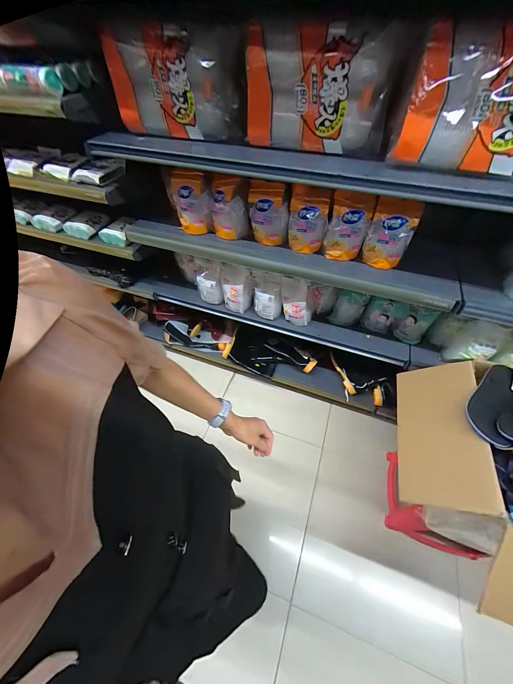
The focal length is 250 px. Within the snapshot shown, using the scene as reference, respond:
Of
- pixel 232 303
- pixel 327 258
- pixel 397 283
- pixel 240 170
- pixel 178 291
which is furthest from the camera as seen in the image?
pixel 178 291

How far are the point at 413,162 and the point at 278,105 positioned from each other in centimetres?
41.4

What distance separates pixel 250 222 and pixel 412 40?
57.0 cm

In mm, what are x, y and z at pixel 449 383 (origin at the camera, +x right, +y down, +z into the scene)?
(552, 119, 728)

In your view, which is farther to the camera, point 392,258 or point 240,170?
point 392,258

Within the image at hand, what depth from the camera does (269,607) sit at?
3.198 feet

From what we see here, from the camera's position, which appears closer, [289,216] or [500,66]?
[500,66]

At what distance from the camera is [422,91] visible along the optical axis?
0.498 m

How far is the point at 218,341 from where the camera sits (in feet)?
4.729

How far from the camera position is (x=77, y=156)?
108.5 centimetres

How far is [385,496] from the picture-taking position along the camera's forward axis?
3.751 ft

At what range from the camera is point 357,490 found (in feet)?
3.834

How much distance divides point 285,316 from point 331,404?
2.018ft

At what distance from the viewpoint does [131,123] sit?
0.843 meters

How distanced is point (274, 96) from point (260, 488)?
144.3cm

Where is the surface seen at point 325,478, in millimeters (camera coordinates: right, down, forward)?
(328, 649, 1213)

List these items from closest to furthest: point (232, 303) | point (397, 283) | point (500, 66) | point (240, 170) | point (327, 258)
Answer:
point (500, 66), point (240, 170), point (397, 283), point (327, 258), point (232, 303)

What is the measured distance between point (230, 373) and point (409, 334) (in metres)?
0.979

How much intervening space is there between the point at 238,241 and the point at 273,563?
1.311 m

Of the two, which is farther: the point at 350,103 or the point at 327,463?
the point at 327,463

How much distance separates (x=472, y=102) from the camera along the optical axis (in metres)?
0.483

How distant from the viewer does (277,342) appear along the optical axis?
1405mm

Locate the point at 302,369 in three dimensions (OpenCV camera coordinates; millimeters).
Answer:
(247, 146, 1357)
